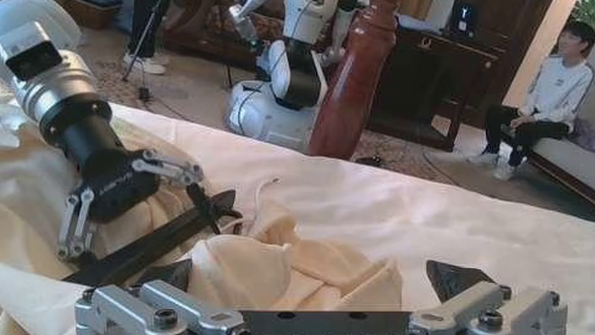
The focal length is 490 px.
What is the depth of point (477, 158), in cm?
379.8
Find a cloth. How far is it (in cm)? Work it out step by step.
Position in the image: (558, 88)
Endpoints: (546, 119), (568, 67)
Apparent size = sqrt((568 - 546)^2 + (119 - 67)^2) = 56 px
Actual size ≈ 39.3 cm
Distance from the camera = focal length * actual size / apparent size = 490 * 39.3 / 56 = 343.9 cm
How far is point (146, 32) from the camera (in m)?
3.109
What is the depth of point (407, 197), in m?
0.758
